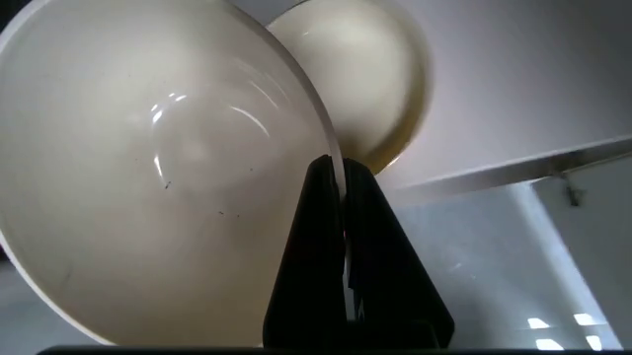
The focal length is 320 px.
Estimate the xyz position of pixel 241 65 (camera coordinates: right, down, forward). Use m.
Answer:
(-0.035, -0.053, 0.153)

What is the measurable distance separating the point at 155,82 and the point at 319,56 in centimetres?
12.2

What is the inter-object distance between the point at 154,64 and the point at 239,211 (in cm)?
8.7

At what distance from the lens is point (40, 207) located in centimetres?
15.6

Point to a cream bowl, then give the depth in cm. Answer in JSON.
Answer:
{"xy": [169, 169], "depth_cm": 18.5}

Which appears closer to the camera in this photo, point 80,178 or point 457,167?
point 80,178

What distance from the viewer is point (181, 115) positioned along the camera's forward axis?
0.179 meters

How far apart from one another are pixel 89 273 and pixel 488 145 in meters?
0.246

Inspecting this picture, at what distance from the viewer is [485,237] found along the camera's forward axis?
558mm

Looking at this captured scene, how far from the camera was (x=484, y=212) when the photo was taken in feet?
1.835

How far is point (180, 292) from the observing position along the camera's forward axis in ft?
0.564

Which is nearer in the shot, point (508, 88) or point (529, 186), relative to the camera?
point (508, 88)

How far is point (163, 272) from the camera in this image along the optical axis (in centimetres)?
17.6

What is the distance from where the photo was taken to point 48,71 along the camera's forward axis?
0.142 meters

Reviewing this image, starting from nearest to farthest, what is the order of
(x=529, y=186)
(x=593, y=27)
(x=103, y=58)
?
(x=103, y=58) < (x=593, y=27) < (x=529, y=186)

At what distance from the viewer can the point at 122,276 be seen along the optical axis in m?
0.169

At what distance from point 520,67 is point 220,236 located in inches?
8.63

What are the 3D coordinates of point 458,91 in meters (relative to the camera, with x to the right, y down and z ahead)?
(0.100, -0.060, 0.223)
